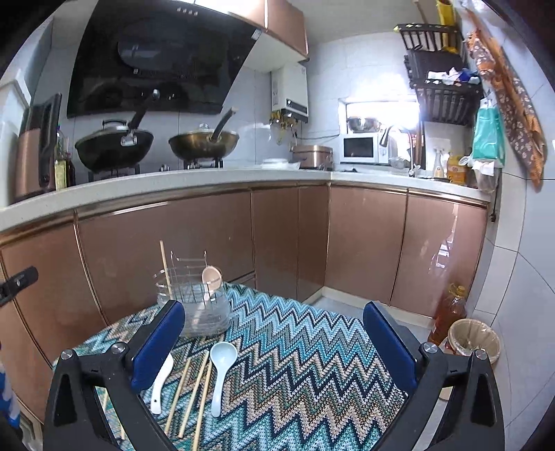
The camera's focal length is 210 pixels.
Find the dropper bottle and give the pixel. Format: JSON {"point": null}
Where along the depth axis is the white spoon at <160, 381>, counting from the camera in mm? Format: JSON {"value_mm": 267}
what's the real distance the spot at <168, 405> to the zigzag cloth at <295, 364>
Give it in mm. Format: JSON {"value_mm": 234}
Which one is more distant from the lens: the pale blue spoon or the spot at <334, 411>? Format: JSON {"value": "pale blue spoon"}
